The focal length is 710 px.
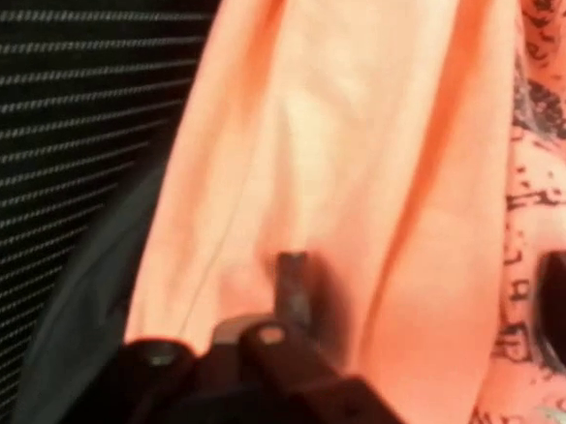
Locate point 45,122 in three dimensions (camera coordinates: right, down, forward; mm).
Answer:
(-64, -24, 193)

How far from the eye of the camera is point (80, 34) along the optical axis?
0.185 meters

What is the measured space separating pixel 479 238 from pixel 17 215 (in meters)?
0.130

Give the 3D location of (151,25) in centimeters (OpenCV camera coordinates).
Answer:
(-3.8, -5.4, 20.4)

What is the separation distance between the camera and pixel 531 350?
0.159 m

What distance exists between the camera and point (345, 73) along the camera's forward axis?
0.165 meters

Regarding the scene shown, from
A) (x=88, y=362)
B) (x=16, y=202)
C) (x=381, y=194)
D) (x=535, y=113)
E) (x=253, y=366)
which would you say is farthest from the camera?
(x=88, y=362)

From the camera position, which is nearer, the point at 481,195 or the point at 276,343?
the point at 276,343

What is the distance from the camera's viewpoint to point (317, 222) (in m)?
0.161

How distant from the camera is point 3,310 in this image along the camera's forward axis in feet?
0.744

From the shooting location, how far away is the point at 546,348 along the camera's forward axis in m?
0.160

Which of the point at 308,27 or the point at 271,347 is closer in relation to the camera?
the point at 271,347

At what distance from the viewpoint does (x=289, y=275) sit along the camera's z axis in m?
0.148

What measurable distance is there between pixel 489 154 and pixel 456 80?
0.020 meters

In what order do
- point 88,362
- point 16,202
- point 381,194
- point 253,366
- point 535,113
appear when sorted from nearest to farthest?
point 253,366, point 381,194, point 535,113, point 16,202, point 88,362

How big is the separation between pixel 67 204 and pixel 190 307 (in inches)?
2.93

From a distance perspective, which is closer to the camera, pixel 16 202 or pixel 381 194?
pixel 381 194

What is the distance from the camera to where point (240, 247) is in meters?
0.162

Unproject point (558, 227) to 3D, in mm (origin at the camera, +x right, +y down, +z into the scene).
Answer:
(64, 4, 164)

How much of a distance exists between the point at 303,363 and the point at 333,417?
0.020 metres

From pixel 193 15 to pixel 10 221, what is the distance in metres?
0.081

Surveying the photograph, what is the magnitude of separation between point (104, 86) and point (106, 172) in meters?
0.033

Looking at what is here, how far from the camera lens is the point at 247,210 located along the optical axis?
6.39 inches
